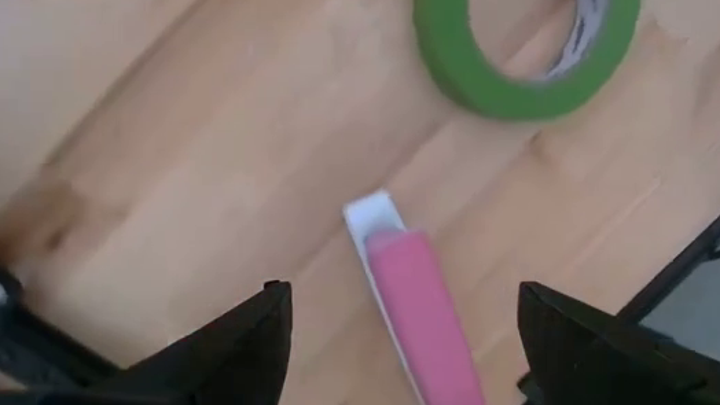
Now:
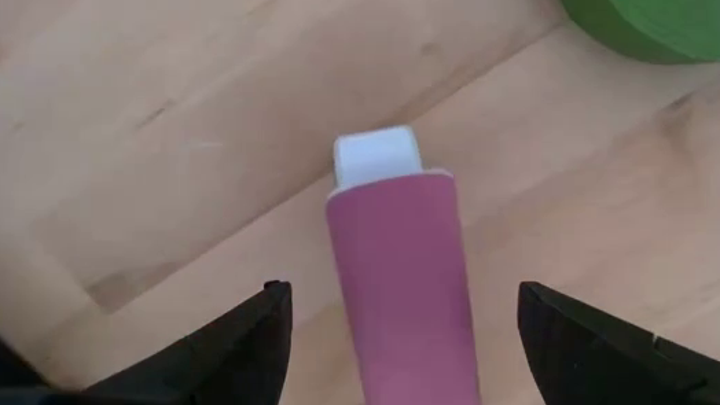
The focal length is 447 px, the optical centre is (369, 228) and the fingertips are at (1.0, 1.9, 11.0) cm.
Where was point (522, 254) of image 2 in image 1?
[472, 246]
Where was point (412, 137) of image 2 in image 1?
[389, 196]
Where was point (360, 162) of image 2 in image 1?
[362, 218]
